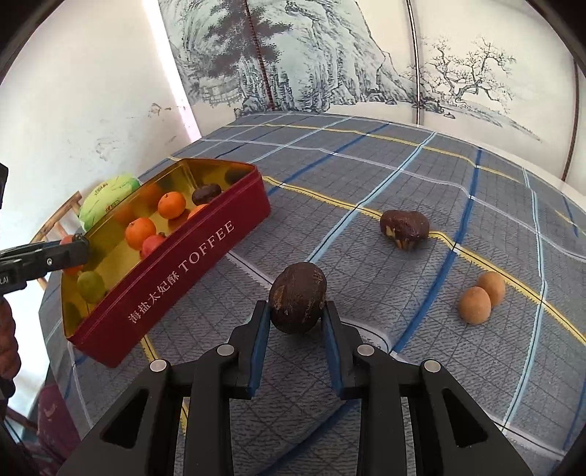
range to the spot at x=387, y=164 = 271 millimetres.
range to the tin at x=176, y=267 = 160 millimetres.
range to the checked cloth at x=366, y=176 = 255 millimetres.
